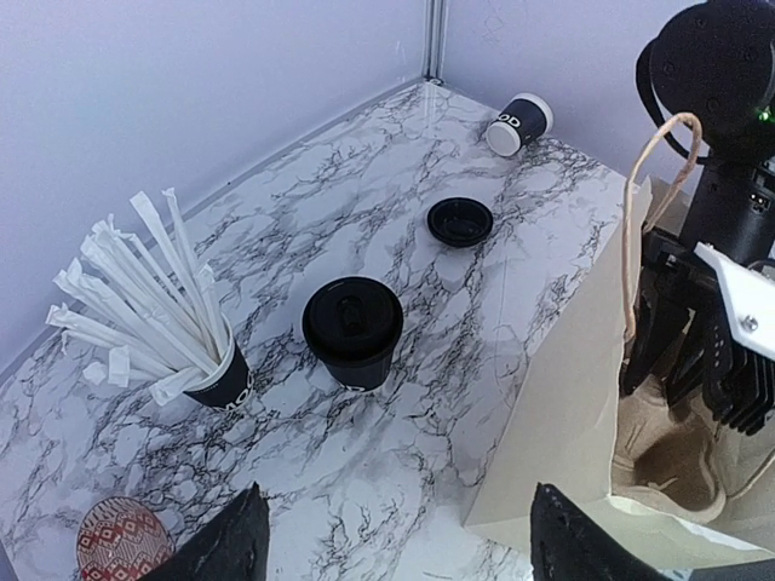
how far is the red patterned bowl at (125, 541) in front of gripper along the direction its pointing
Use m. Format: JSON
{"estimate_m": 0.115}
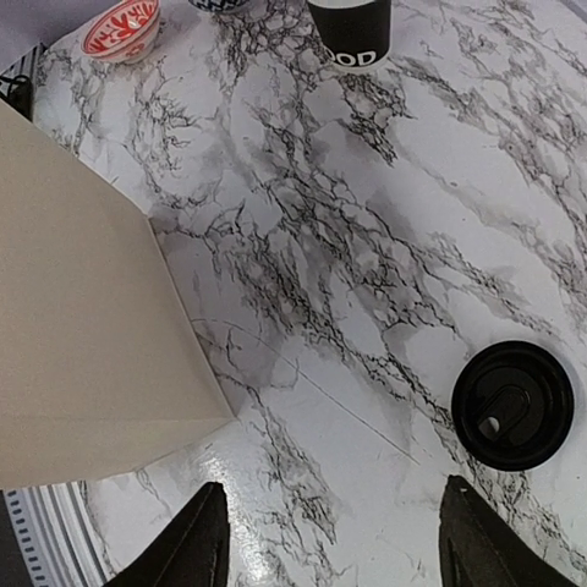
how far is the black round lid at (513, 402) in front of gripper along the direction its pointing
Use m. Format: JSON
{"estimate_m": 0.150}
